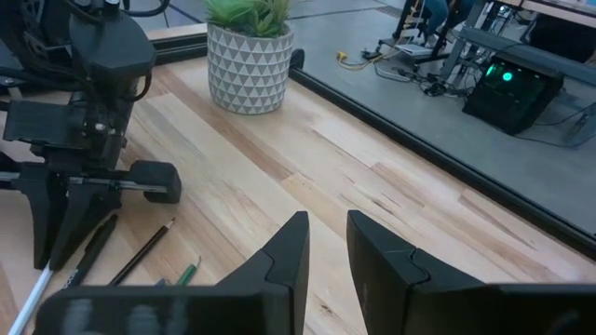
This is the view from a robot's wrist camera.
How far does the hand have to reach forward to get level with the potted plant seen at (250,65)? Close to 37 cm.
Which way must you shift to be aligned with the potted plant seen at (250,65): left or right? Left, judging by the image.
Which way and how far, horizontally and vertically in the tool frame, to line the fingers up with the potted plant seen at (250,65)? Shift 8 cm left and 4 cm up.
